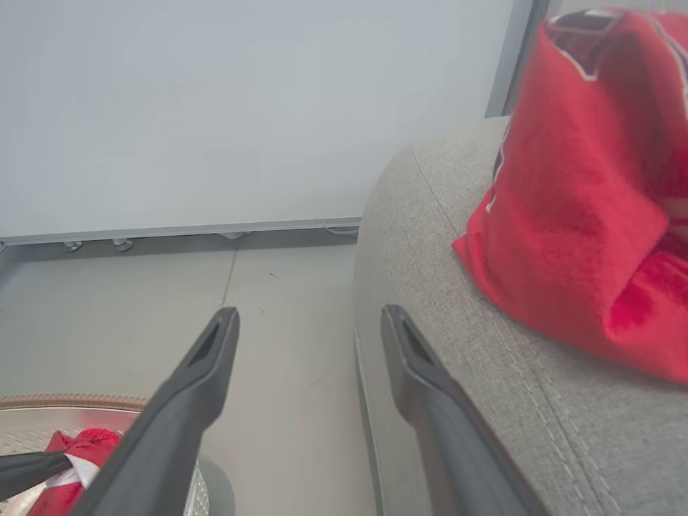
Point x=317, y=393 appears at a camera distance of 505 millimeters.
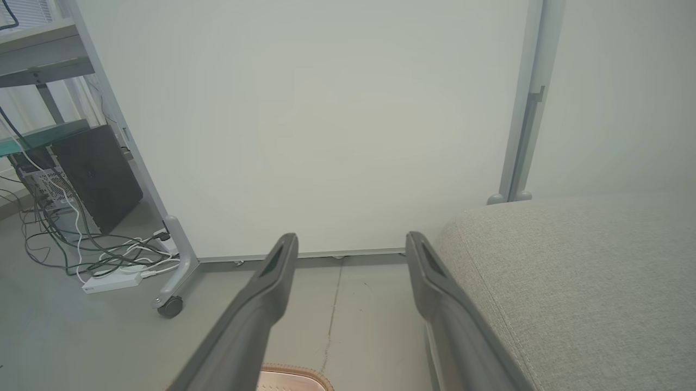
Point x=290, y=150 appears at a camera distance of 698 millimeters.
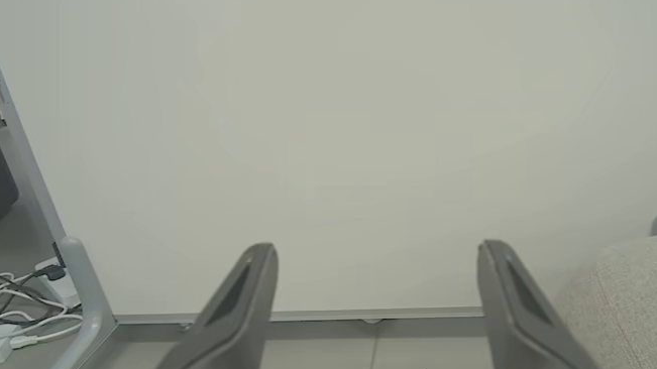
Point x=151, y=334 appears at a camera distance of 1006 millimeters.
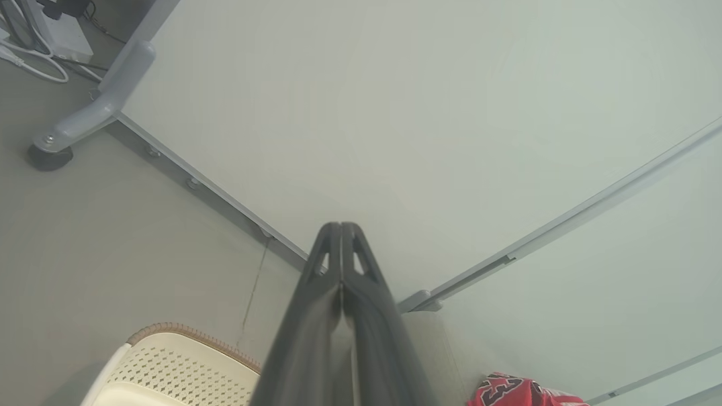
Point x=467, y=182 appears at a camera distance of 837 millimeters.
